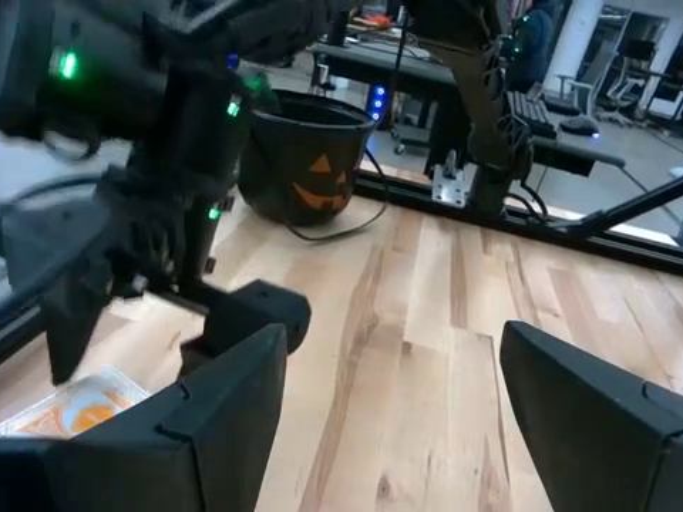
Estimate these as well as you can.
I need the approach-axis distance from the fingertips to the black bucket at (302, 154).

I'd say 42.7 centimetres.

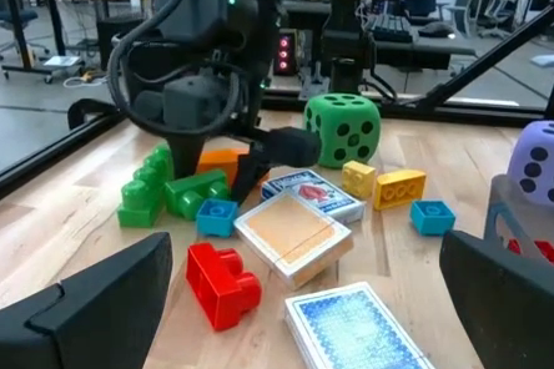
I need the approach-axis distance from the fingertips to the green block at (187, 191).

I'd say 28.6 centimetres.

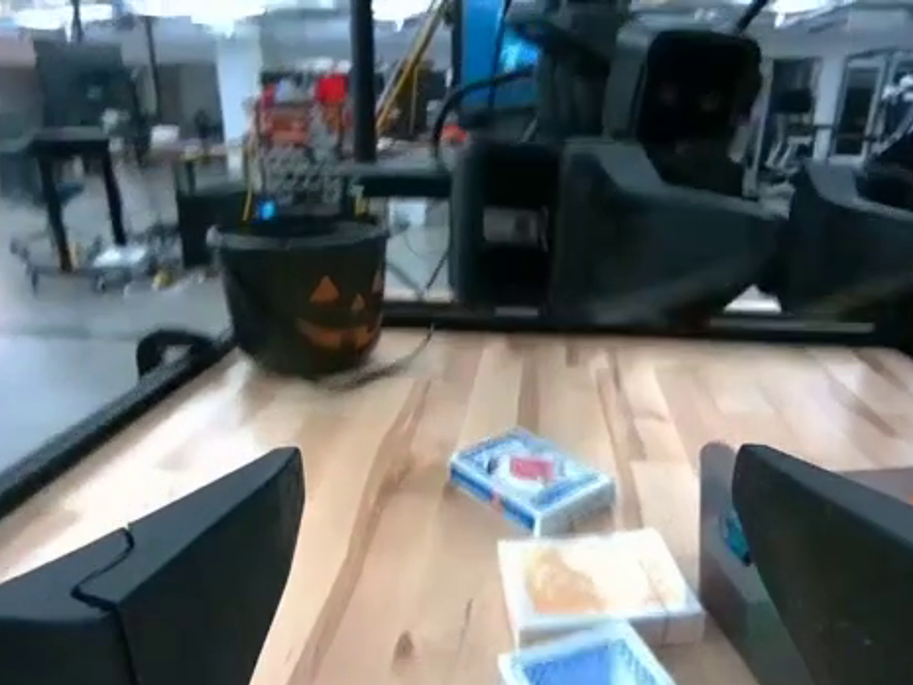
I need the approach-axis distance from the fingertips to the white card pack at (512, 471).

I'd say 27.7 centimetres.

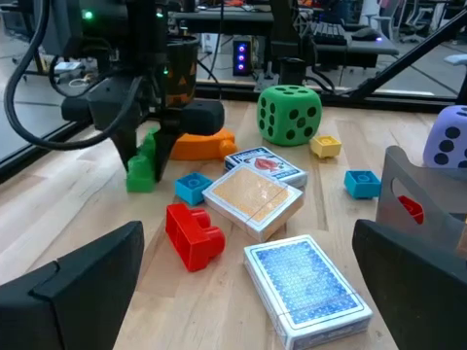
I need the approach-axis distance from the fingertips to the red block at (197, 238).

I'd say 14.7 centimetres.

